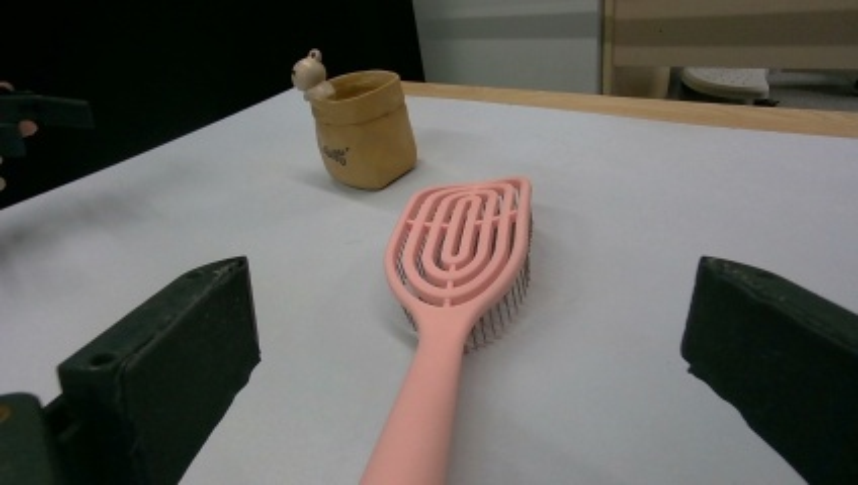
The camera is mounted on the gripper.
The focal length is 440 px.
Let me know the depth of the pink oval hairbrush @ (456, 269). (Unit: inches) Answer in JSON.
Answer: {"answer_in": 8.3}
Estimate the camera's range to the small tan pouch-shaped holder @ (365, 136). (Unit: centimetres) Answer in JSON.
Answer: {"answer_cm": 33.3}
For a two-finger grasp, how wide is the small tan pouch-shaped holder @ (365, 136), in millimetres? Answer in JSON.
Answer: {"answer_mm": 74}
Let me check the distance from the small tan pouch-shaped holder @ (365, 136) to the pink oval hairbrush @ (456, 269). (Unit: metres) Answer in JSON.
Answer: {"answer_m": 0.165}
